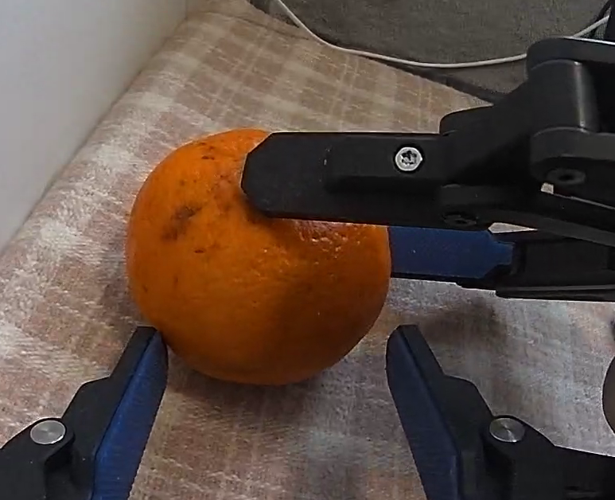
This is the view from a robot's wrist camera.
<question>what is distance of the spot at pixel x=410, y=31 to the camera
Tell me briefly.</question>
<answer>Seen from the camera, the spot at pixel x=410, y=31 lies at a depth of 11.9 inches.</answer>
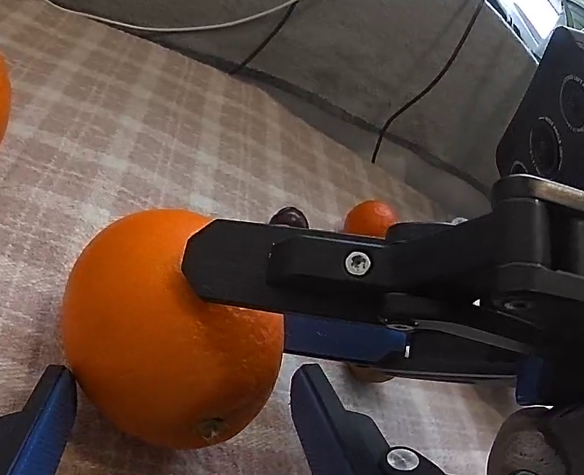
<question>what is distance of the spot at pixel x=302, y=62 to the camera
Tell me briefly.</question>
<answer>Seen from the camera, the spot at pixel x=302, y=62 lies at a depth of 14.5 inches.</answer>
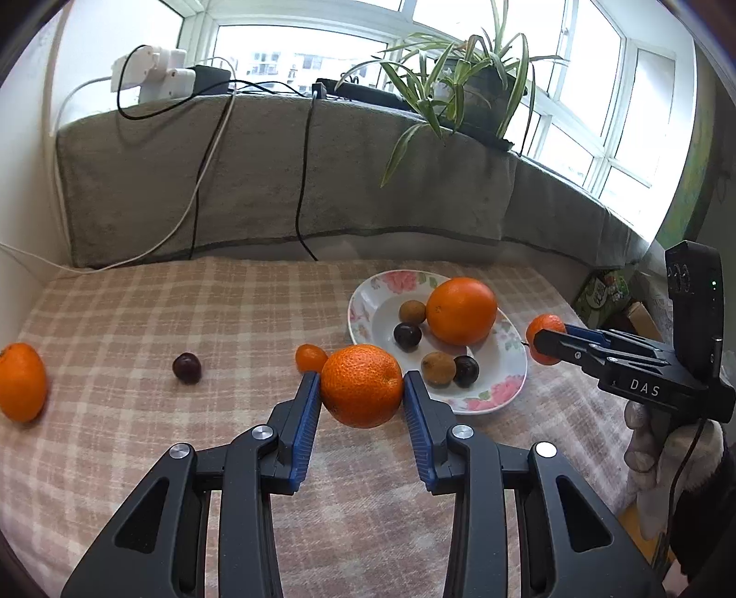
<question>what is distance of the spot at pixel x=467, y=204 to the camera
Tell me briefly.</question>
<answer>Seen from the camera, the spot at pixel x=467, y=204 lies at a depth of 14.3 inches.</answer>
